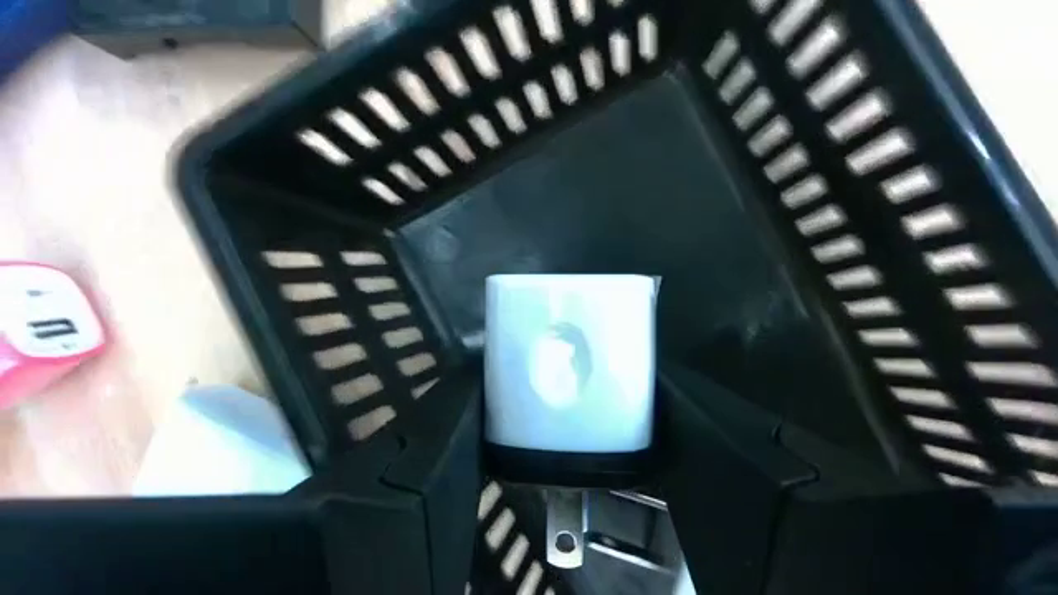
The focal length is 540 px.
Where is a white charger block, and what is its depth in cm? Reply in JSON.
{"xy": [567, 321], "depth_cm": 8.6}
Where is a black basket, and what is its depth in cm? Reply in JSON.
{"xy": [739, 147], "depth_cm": 12.6}
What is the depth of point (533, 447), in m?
0.09
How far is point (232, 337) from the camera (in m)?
0.15
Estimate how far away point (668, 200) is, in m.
0.13
